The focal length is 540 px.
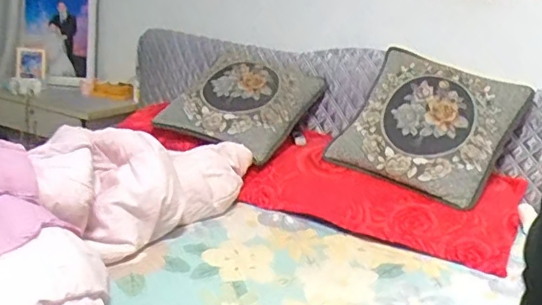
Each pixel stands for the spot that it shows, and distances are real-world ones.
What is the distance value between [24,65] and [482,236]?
1.952 m

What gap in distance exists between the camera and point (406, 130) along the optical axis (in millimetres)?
1476

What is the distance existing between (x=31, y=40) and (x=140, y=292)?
5.261 ft

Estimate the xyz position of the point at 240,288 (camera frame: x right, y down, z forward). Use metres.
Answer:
(-0.062, 0.272, 1.084)

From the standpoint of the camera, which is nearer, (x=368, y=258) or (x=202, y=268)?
(x=202, y=268)

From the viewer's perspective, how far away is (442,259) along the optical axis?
125.5 centimetres

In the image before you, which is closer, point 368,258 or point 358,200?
point 368,258

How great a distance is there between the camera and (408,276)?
3.890 feet

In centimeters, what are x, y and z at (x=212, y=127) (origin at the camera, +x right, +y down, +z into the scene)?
(-17.4, -7.5, 160.3)

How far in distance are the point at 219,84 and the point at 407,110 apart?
567 mm

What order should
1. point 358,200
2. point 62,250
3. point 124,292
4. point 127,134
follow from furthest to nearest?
point 358,200 → point 127,134 → point 124,292 → point 62,250

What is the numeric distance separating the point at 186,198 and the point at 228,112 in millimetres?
403

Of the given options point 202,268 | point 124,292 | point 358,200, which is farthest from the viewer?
point 358,200

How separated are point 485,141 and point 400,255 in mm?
406

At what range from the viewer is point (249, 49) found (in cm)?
183.7

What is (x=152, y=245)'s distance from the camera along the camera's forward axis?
116.1cm

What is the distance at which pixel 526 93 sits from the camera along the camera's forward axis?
1.475 meters

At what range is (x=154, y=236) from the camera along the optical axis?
119.0 cm

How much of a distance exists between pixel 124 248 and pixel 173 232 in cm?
14.9

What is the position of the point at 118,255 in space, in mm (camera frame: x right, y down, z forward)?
(-312, 211, 1106)

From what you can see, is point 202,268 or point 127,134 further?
point 127,134

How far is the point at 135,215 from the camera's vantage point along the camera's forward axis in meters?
1.139

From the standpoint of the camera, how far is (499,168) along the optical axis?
1.512m
